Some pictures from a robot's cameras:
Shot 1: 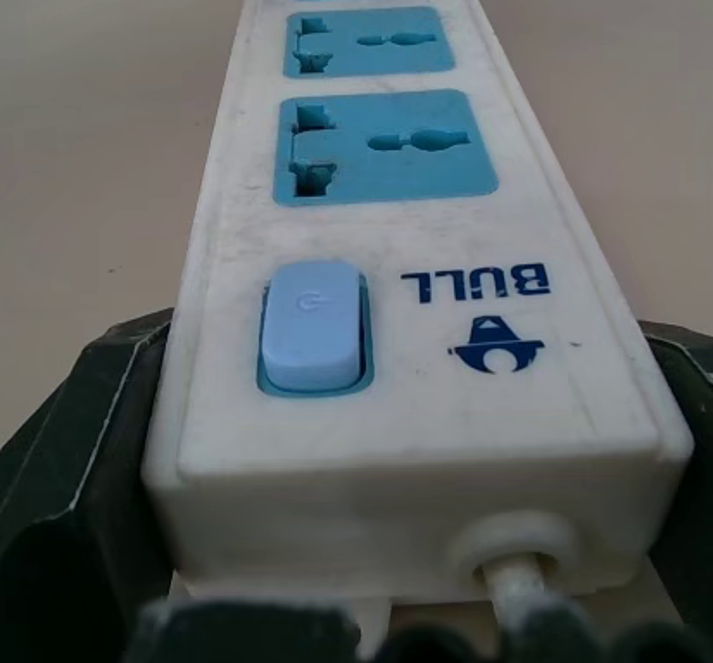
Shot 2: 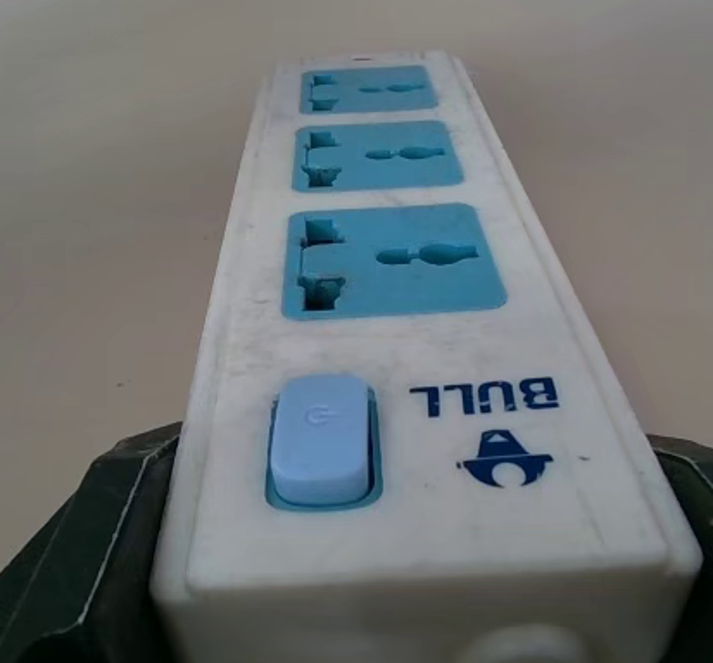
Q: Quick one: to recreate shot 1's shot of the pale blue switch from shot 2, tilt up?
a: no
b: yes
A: a
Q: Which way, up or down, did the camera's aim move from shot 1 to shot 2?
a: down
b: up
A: b
